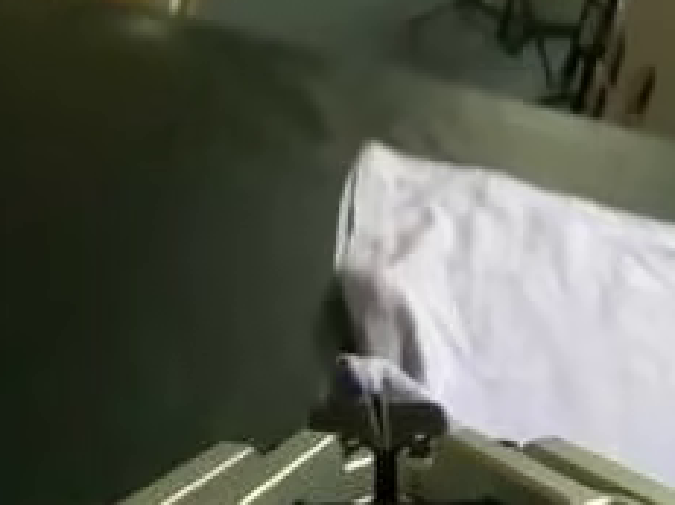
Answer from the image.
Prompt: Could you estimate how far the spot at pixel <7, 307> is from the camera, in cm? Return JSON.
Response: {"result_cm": 37.2}

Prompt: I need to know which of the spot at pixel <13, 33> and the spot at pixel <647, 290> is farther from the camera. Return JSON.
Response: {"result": "spot at pixel <13, 33>"}

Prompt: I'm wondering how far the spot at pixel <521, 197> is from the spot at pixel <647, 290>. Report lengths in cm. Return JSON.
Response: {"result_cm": 9.1}

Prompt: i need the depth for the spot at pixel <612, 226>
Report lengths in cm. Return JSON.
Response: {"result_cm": 53.7}

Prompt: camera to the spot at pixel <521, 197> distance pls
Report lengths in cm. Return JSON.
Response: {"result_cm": 54.0}

